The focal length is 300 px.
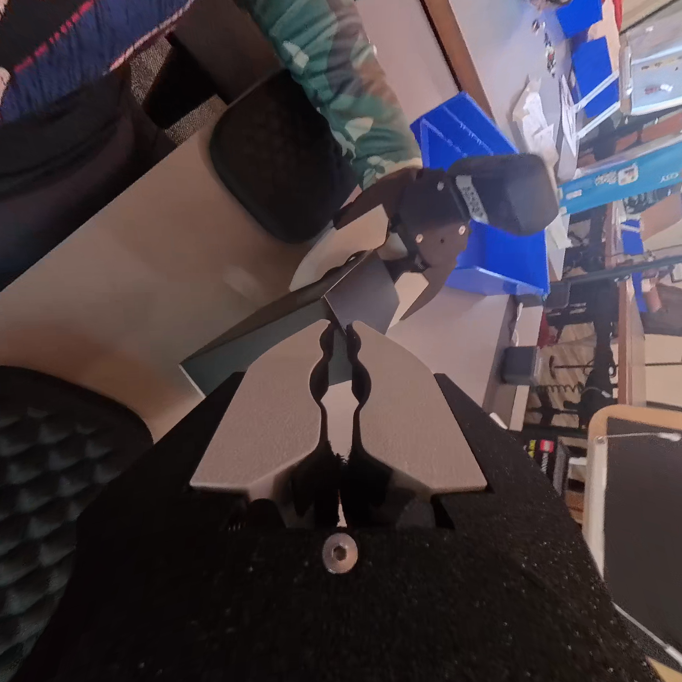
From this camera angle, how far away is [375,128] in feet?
0.88

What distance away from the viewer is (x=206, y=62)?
305mm

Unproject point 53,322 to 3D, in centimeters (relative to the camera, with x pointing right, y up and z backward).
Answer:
(-17.8, 1.2, -19.1)

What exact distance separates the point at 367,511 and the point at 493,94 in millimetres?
762

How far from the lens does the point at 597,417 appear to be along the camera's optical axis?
1.587 ft

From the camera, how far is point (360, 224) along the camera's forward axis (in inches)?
8.85

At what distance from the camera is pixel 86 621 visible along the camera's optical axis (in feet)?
0.15

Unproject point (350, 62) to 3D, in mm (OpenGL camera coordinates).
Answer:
(8, 232, -255)

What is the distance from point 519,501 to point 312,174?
1.075ft

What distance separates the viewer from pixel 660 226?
6.964 feet

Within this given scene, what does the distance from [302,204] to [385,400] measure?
270 mm

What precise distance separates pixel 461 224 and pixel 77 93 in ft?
0.89

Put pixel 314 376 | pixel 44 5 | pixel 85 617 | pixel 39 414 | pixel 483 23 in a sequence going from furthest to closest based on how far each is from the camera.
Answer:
pixel 483 23, pixel 39 414, pixel 44 5, pixel 314 376, pixel 85 617

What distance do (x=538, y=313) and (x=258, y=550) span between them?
36.14 inches

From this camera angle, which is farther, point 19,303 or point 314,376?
point 19,303

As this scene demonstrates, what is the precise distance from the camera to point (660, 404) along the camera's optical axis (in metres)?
2.20

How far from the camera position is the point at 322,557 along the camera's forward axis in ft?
0.16

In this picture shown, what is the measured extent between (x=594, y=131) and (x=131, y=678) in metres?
5.32

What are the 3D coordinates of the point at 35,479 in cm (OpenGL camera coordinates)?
(-16.7, -7.6, -16.7)

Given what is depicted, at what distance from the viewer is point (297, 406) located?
83 mm

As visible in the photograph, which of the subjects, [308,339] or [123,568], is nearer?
[123,568]

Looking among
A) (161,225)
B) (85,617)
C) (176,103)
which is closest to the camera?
(85,617)

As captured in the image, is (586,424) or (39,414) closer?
(39,414)
